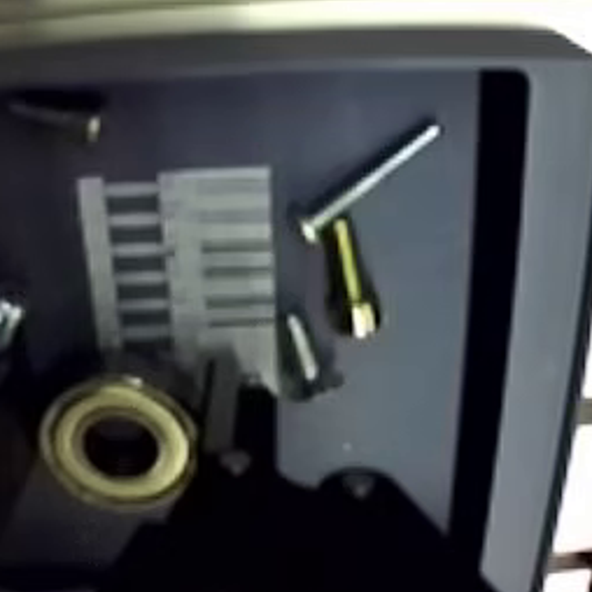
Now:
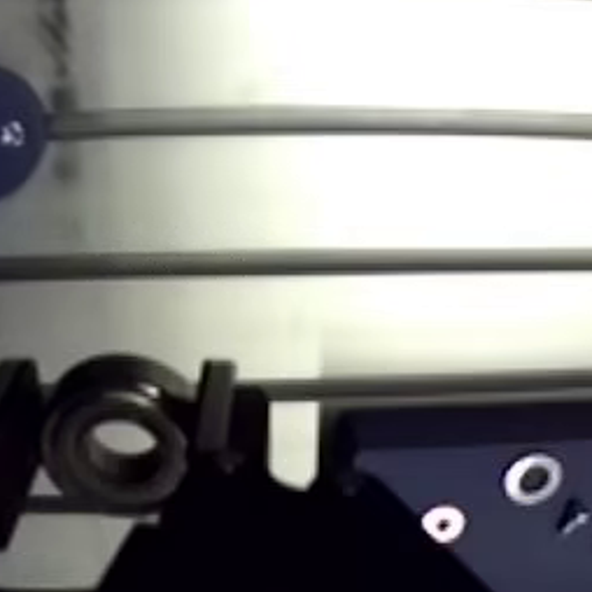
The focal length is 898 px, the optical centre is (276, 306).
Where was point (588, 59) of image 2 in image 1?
out of view
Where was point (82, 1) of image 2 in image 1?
out of view
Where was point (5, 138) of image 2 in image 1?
out of view
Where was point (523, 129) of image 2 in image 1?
out of view
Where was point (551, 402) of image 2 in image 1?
out of view
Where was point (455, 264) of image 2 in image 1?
out of view
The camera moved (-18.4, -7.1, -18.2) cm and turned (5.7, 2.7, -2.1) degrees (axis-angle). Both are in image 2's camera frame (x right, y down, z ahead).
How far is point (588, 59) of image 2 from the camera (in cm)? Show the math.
In image 1: out of view, so can't triangulate
Depth ≈ 28.8 cm
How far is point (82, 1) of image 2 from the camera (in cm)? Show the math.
In image 1: out of view, so can't triangulate
Depth ≈ 27.2 cm
